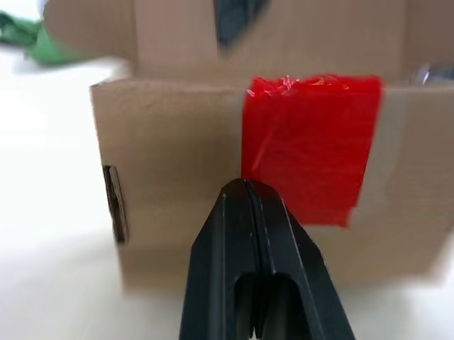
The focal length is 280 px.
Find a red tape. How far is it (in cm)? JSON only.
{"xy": [309, 141], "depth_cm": 9.2}
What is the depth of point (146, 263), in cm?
11.1
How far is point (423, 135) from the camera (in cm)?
9.5
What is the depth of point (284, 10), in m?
0.141
